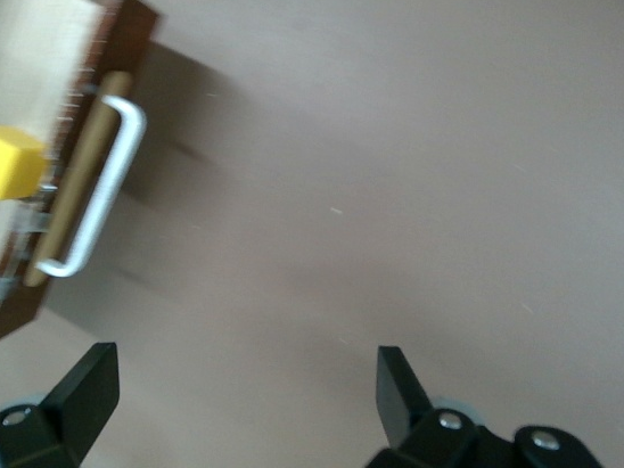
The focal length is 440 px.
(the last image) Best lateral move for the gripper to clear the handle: right.
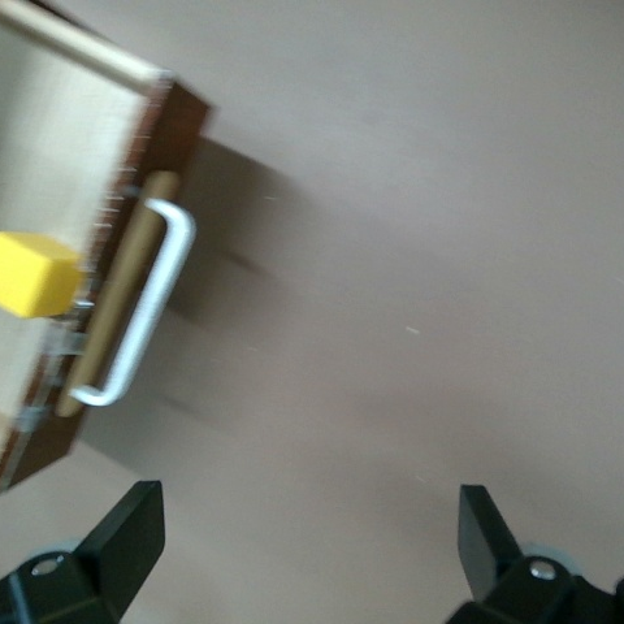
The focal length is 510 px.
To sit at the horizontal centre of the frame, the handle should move right.
